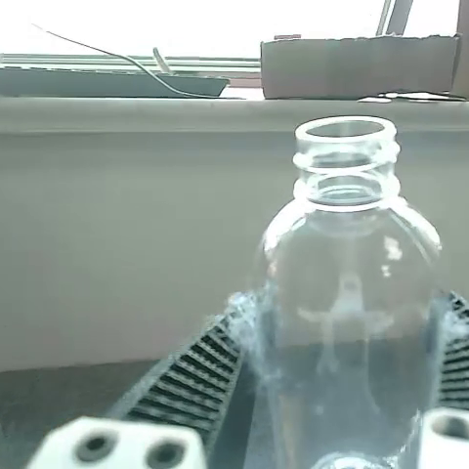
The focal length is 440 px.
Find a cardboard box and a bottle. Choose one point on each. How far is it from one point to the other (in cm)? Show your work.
Cardboard box: at (330, 68), depth ≈ 39.9 cm
Bottle: at (344, 295), depth ≈ 11.5 cm
Offset in the image plane ≈ 16.7 cm
Depth offset = 39.9 − 11.5 = 28.4 cm
Distance = √(offset in the image plane² + depth offset²) = √(16.7² + 28.4²) = 32.9 cm
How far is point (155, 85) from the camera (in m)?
0.395
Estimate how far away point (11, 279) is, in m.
0.428
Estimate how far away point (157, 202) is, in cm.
43.5
